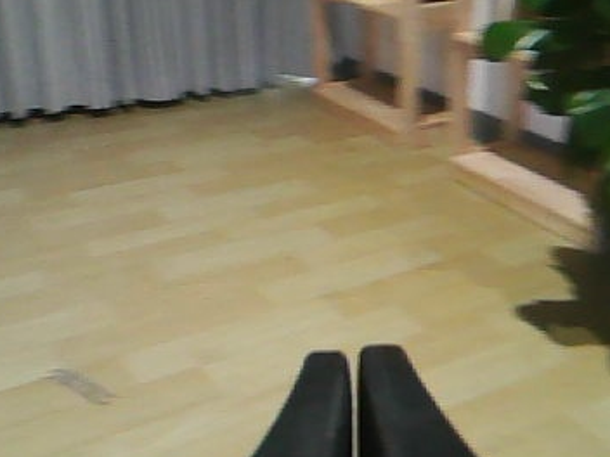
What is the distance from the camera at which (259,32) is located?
11.496 feet

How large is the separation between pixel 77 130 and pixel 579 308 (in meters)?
2.03

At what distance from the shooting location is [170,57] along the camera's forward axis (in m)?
3.34

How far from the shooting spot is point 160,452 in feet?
5.11

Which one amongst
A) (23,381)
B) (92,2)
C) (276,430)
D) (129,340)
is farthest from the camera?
(92,2)

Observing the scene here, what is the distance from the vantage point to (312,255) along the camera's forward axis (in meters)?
2.24

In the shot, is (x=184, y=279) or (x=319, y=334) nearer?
(x=319, y=334)

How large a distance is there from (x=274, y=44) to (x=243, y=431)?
2.40m

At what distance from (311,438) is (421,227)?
80.44 inches

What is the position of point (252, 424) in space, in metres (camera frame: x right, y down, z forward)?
(-0.086, 0.324, 1.437)

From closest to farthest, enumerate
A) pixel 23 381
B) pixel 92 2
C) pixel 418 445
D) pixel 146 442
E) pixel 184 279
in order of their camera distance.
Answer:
pixel 418 445, pixel 146 442, pixel 23 381, pixel 184 279, pixel 92 2

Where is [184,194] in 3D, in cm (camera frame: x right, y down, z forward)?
(-36.2, -10.2, 260.7)

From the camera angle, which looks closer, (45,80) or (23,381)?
(23,381)

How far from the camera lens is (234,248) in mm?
2284

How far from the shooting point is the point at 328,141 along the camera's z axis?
3029 millimetres

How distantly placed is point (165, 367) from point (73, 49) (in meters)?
1.79

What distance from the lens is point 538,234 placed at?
2.06m

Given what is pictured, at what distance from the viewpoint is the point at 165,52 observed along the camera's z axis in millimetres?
3319

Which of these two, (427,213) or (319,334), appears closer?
(319,334)

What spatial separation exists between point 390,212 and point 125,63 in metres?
1.53

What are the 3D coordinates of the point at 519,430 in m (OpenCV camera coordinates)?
(0.350, 0.330, 1.406)

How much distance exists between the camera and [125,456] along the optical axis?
1.55 m

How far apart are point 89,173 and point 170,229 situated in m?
0.52
